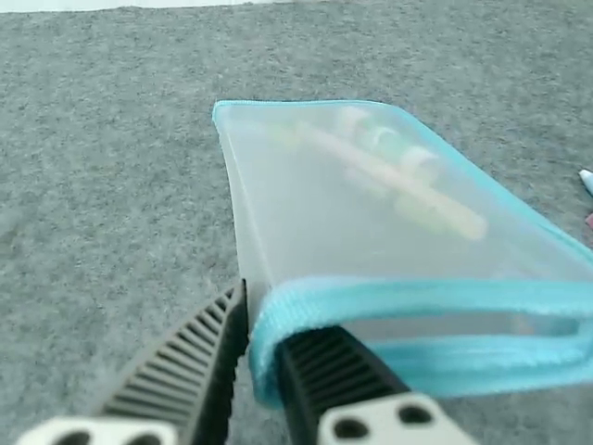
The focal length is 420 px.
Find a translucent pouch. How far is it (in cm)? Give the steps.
Pixel: (372, 231)
Endpoints: (238, 253), (570, 236)
Size in the image = sqrt((570 - 238)^2 + (253 - 236)^2) = 332 px
Actual size: about 16.4 cm
Depth = focal length * actual size / size in the image = 420 * 16.4 / 332 = 20.7 cm
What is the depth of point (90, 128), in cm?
25.8
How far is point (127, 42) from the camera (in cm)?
29.9
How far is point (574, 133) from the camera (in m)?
0.25
